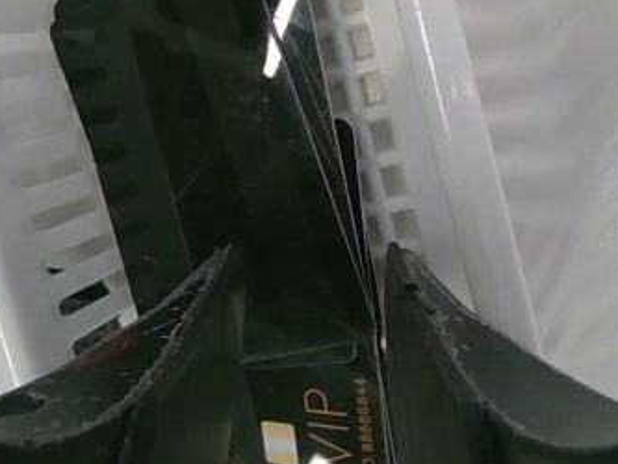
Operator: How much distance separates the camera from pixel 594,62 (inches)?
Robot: Approx. 5.0 in.
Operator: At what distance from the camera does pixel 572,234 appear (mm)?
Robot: Approx. 139 mm.
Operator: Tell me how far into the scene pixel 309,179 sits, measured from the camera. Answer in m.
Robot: Approx. 0.137 m.
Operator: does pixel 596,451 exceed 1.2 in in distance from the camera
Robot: Yes.
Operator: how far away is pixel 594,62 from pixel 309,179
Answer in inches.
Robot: Approx. 2.2 in.
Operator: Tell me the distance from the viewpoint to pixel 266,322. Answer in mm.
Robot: Approx. 150 mm.
